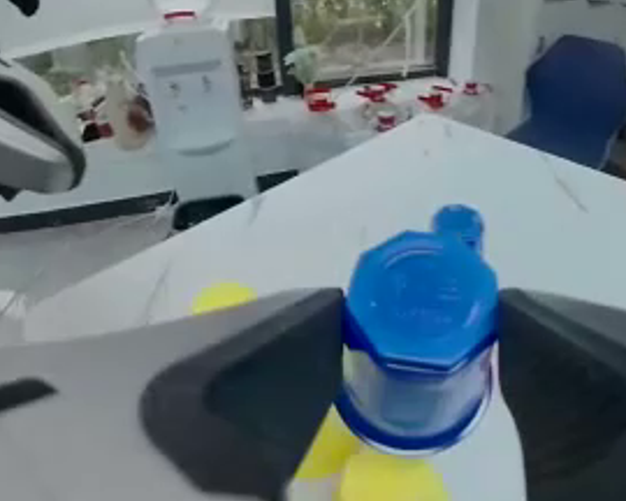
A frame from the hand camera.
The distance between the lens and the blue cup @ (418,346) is 10 cm.
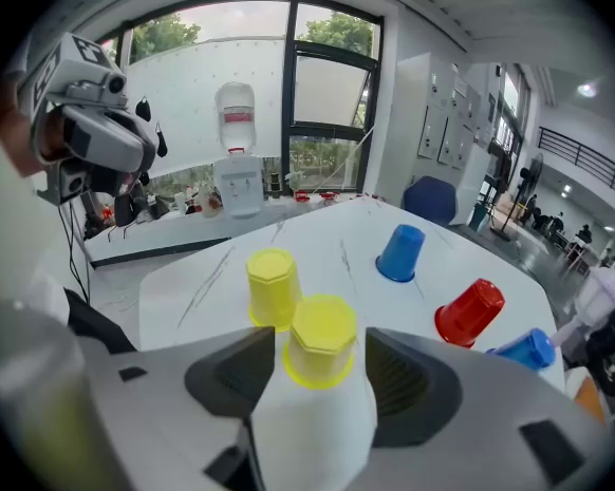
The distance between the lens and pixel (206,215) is 134 cm.
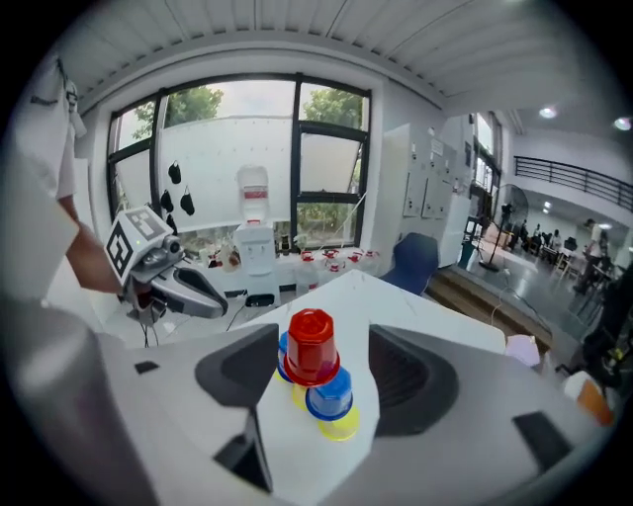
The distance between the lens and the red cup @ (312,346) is 9 cm.
